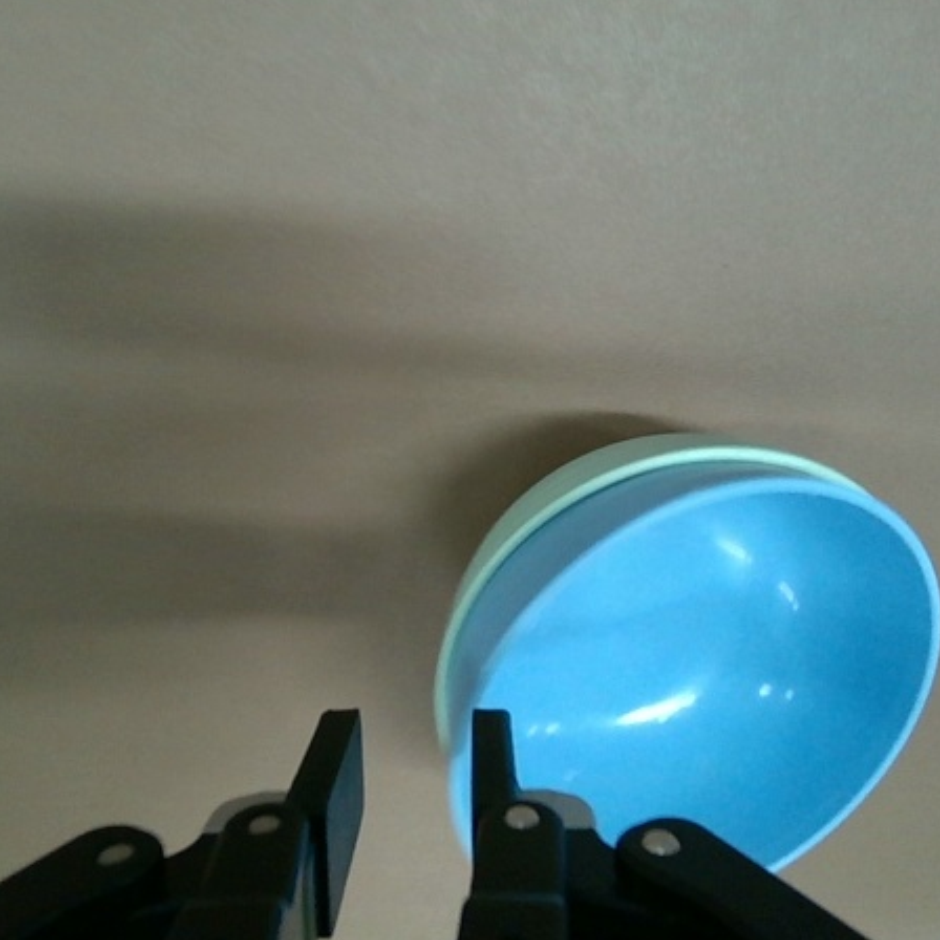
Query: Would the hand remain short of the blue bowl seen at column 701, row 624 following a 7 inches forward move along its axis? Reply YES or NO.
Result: NO
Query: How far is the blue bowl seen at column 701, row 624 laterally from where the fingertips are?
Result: 3.2 inches right or so.
